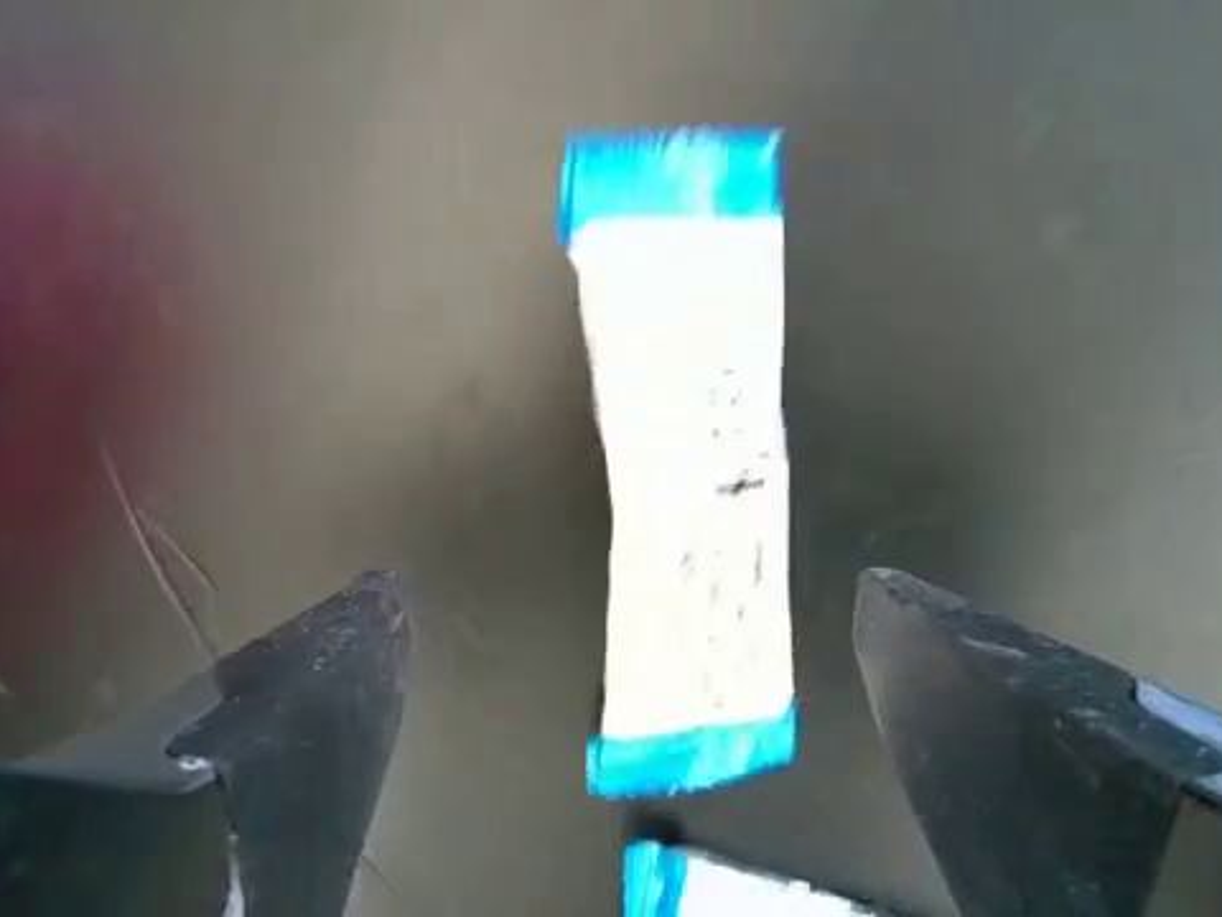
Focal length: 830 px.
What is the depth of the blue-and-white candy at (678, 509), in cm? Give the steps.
Actual size: about 10.5 cm
Edge pixels: (669, 131), (686, 791)
Apparent size = sqrt((686 - 669)^2 + (791 - 131)^2) = 660 px
Distance = focal length * actual size / apparent size = 830 * 10.5 / 660 = 13.2 cm
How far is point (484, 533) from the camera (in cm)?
13.8
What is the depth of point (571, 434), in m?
0.134
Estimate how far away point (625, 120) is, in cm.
12.6
